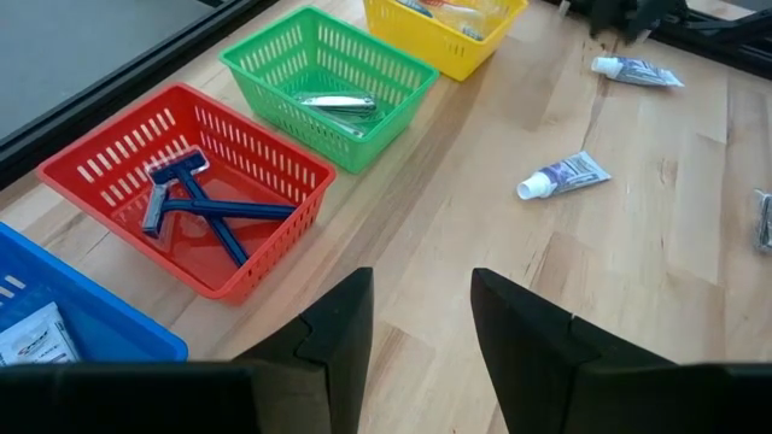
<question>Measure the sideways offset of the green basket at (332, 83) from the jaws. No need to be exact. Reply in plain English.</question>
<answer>It comes to 69 mm left.</answer>
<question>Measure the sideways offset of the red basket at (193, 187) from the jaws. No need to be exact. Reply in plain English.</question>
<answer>It comes to 155 mm left.</answer>
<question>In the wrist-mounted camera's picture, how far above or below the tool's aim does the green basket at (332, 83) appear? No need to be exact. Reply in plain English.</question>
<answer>51 mm up in the wrist view.</answer>
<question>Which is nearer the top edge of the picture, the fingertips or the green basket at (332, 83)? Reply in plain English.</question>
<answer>The green basket at (332, 83) is closer to the top edge than the fingertips.</answer>
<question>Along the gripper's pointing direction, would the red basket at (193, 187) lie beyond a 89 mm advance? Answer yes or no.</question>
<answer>Yes.</answer>
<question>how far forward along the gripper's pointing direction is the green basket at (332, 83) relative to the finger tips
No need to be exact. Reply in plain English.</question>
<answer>322 mm forward.</answer>
